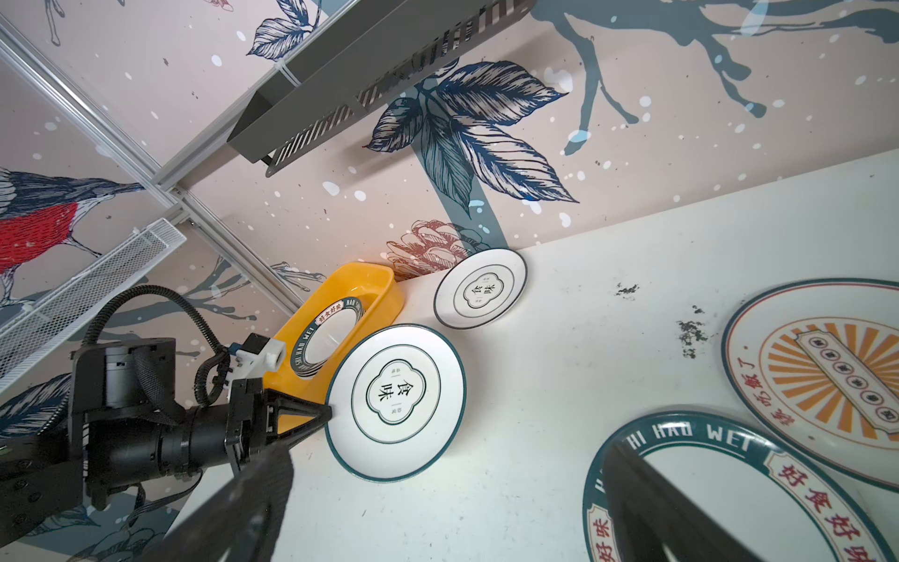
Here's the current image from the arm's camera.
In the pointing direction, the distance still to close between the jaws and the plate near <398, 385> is 245 millimetres.
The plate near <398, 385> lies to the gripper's left.
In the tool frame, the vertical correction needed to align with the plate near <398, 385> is 214 millimetres down.
